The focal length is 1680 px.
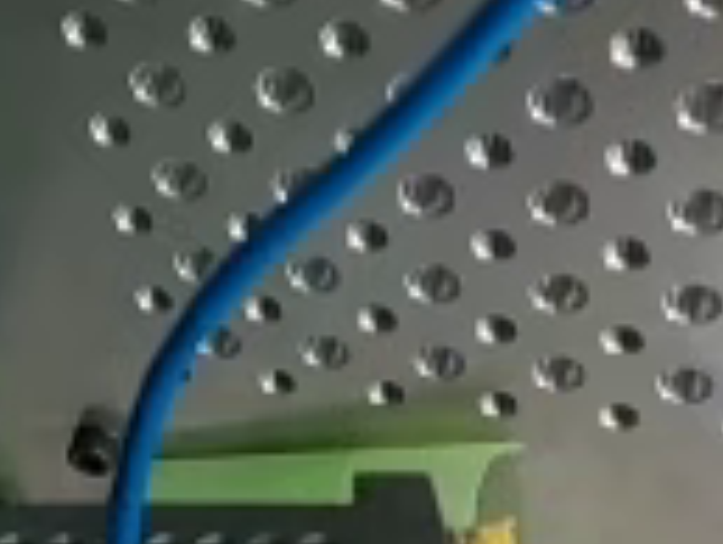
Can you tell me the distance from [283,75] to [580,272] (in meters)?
0.058

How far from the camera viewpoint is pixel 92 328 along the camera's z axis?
1.027 ft

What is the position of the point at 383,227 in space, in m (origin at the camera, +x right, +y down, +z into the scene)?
(0.004, -0.007, 0.279)

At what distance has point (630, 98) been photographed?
0.250 m

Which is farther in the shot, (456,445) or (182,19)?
(456,445)

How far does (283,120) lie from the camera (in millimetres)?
265

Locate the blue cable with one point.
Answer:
(400, 109)

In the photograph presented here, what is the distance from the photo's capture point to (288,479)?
1.096 ft

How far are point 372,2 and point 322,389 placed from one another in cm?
9.2

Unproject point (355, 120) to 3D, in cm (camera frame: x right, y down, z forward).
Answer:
(-0.1, -2.3, 26.3)

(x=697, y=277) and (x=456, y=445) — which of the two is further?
(x=456, y=445)

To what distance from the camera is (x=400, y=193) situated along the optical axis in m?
0.274

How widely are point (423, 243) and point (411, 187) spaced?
0.011 m

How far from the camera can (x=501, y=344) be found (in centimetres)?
29.6

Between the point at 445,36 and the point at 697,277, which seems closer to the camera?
the point at 445,36

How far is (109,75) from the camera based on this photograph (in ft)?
0.867

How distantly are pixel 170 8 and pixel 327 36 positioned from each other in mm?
24

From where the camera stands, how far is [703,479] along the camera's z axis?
311 millimetres
